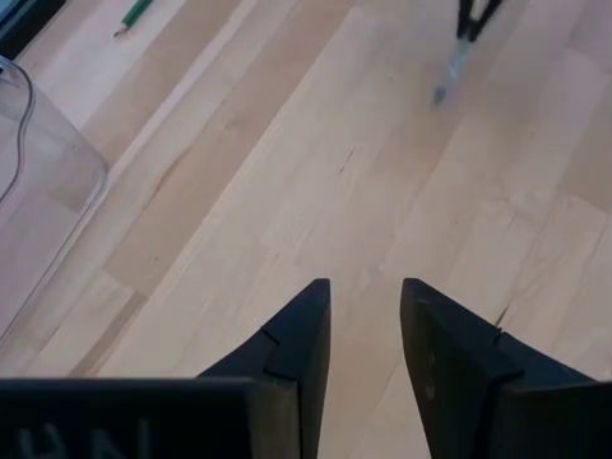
distance camera the surface at [14, 101]
Round it.
Answer:
0.38 meters
Please report the distance between the lens and the surface at [63, 100]. Round it.
Answer:
0.38 meters
Say the depth of the surface at [222, 174]. Round it.
Answer:
0.35 meters
0.18 meters — is the surface at [353, 247] closer than that to the camera?
Answer:
nope
what is distance between the surface at [353, 247] and the surface at [292, 337]
Round it.
Answer:
0.26 meters
Which is nearer to the camera, would you say: the surface at [1, 78] or the surface at [135, 301]?
Answer:
the surface at [135, 301]
How far is the surface at [292, 337] from me, looking through this camera? Round it.
Answer:
0.07 meters
